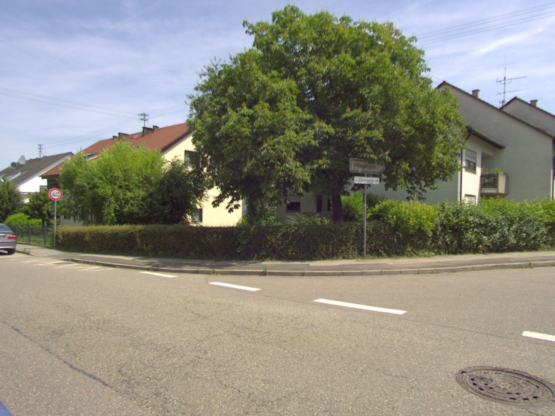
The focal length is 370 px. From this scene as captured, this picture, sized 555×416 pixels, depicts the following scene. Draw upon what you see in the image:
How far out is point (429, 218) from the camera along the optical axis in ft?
39.9

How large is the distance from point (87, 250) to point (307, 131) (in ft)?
36.8

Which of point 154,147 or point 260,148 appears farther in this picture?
point 154,147

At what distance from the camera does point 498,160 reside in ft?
88.3

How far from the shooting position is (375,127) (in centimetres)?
1219

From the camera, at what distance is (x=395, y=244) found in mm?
11825

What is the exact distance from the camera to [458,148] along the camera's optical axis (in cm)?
1386

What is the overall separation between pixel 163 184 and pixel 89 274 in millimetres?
18062

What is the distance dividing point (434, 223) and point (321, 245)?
12.2 feet

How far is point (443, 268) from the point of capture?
393 inches

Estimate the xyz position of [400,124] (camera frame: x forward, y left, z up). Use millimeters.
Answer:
(11640, -3841, 2525)

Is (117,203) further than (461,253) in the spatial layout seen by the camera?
Yes

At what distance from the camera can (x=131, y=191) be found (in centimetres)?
2665

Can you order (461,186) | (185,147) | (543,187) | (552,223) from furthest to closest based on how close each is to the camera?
(185,147), (543,187), (461,186), (552,223)

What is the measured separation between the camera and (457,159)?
44.6 feet

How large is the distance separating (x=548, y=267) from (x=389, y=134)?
20.0 ft

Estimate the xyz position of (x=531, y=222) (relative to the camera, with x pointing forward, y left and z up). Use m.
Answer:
(12.97, -8.84, -0.50)

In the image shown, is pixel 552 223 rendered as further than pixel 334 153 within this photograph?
Yes

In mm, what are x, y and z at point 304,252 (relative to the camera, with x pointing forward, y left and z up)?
(11802, -861, -1359)

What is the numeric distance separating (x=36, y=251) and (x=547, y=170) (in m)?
31.0

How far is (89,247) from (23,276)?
6710 mm

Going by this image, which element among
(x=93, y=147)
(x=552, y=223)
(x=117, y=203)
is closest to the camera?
(x=552, y=223)

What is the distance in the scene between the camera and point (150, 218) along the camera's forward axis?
84.6 feet
